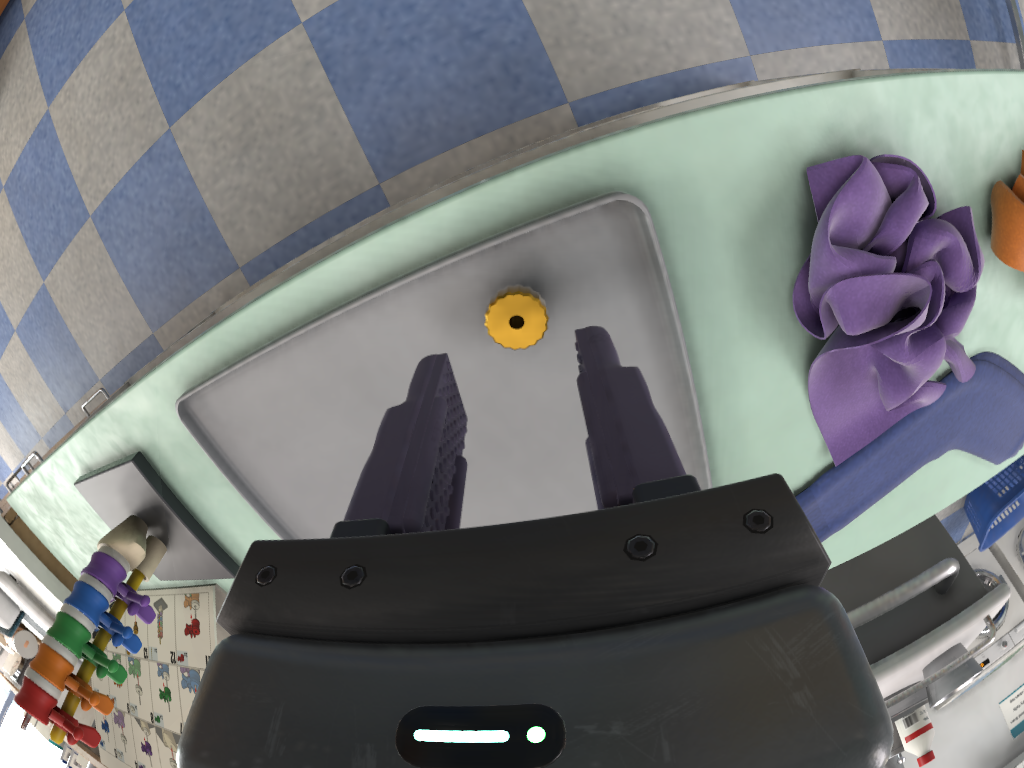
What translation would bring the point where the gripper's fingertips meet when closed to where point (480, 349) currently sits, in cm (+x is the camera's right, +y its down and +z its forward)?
(-1.8, -1.5, 8.0)

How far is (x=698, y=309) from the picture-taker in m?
0.223

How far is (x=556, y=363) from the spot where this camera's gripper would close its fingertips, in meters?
0.086

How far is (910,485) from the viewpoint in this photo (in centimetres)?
29.8

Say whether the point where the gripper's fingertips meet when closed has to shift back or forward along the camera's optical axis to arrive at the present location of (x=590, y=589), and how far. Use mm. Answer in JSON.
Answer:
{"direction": "back", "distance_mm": 99}

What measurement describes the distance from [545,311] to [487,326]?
27mm

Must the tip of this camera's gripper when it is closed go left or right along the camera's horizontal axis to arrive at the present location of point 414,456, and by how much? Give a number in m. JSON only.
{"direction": "left", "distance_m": 0.025}

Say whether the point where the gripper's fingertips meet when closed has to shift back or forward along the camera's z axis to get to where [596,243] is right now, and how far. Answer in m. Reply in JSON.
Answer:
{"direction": "forward", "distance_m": 0.050}

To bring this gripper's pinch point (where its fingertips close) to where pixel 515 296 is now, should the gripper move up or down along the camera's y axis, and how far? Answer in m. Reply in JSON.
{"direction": "up", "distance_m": 0.035}

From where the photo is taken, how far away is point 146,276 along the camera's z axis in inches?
39.76

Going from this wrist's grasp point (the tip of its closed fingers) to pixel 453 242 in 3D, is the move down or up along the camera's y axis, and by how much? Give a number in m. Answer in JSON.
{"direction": "up", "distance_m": 0.065}

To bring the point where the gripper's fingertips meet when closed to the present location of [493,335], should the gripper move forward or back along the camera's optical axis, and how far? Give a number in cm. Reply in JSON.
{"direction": "forward", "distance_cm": 4.9}

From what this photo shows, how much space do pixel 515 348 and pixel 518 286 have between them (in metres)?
0.028

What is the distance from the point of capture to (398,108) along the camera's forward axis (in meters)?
0.830

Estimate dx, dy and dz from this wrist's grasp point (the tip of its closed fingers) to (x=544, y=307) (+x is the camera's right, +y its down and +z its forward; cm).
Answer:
(1.2, -3.1, 4.3)

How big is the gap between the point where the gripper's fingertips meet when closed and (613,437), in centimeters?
6.3

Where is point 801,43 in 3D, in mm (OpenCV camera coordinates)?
(677, -796, 691)

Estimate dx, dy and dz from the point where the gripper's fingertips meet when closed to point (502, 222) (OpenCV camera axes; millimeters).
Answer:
(-7, -73, 50)

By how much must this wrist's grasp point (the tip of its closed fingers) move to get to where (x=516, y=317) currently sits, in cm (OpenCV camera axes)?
(0.0, -2.9, 6.0)

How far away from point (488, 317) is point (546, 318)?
2.6 centimetres
